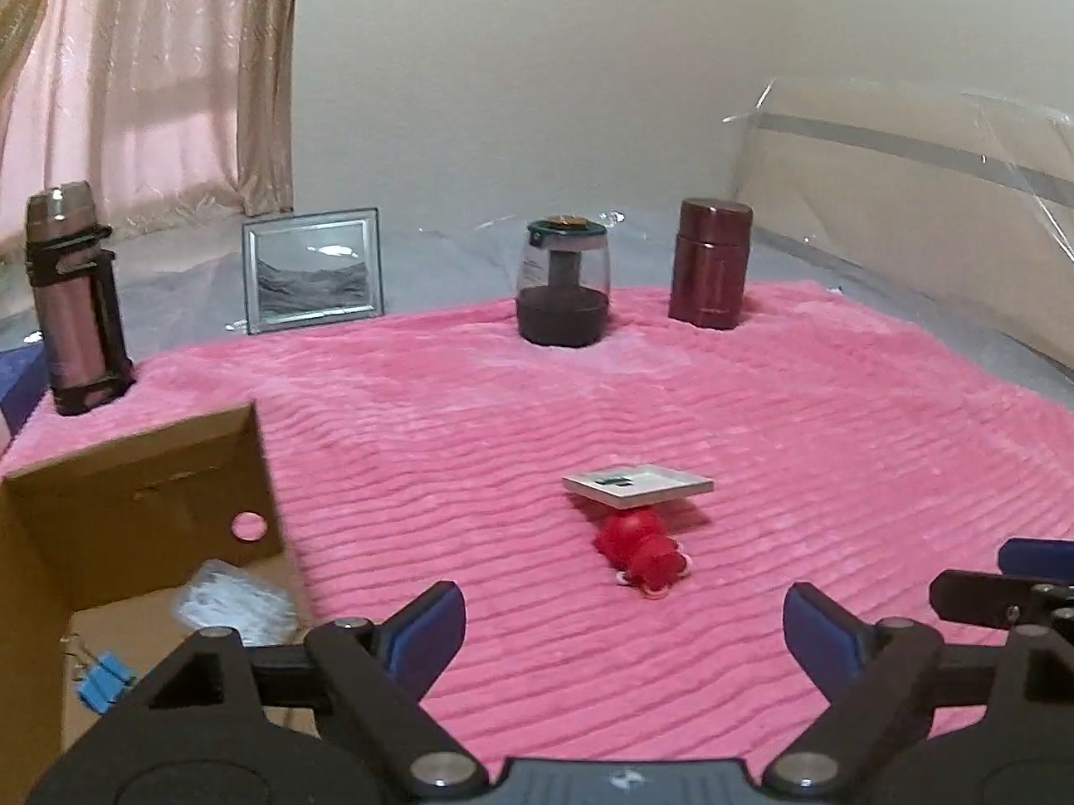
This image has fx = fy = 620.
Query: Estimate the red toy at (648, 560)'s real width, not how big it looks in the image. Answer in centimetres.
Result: 4.3 centimeters
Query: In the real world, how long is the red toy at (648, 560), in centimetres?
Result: 6.5 centimeters
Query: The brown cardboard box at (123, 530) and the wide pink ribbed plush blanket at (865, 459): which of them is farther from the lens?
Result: the wide pink ribbed plush blanket
